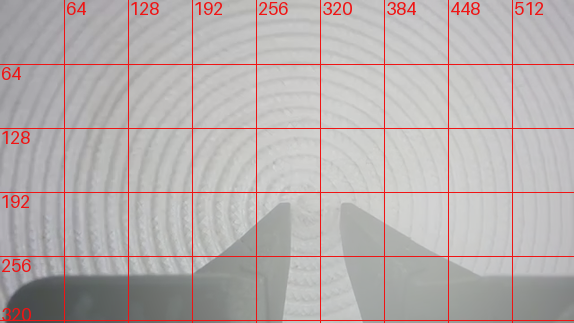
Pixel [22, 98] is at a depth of 102 mm.
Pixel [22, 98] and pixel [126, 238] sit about 62 mm from each other.
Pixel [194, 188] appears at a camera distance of 109 mm.
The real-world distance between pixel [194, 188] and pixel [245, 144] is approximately 25 mm.
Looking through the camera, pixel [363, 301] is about 82 mm away.
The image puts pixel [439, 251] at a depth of 122 mm.
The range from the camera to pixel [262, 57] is 111 mm.
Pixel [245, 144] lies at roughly 110 mm from the camera.
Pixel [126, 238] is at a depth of 107 mm.
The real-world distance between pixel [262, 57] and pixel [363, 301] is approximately 90 mm.
